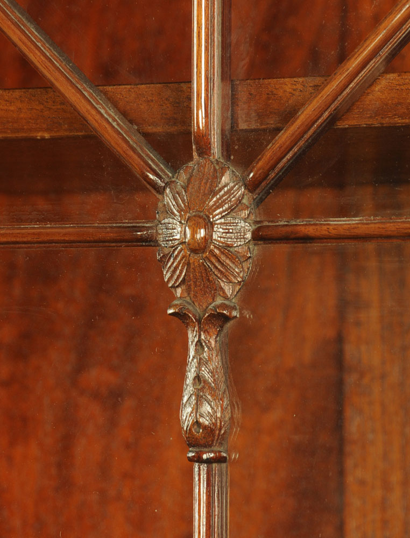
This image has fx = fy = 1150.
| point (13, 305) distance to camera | 0.576 metres. |
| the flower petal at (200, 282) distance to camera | 0.490 metres. |
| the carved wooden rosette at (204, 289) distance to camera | 0.490 metres. |
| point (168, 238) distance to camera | 0.497 metres. |
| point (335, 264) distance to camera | 0.525 metres. |
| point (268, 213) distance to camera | 0.514 metres. |
